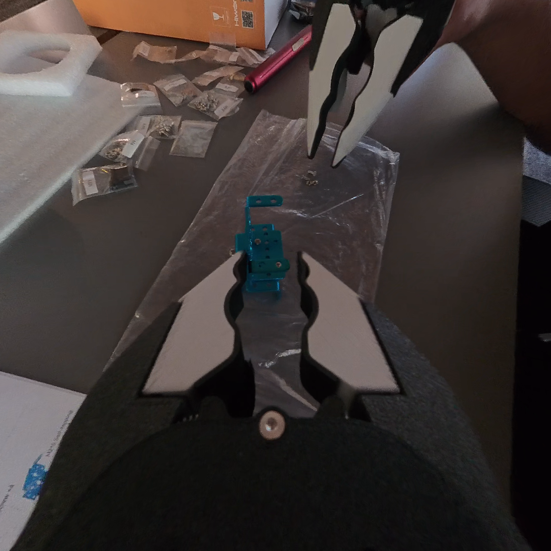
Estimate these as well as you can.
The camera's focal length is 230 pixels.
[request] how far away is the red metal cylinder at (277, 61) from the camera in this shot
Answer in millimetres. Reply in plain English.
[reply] I'd estimate 301 mm.
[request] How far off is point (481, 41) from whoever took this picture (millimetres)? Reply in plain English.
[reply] Depth: 238 mm.
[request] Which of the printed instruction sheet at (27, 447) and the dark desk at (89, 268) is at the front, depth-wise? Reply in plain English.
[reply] the printed instruction sheet
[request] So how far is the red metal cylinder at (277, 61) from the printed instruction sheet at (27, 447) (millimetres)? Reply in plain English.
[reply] Around 446 mm.
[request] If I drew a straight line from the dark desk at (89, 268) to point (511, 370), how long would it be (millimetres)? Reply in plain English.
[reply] Just about 343 mm.
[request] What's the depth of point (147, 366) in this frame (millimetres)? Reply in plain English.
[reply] Maybe 68 mm.
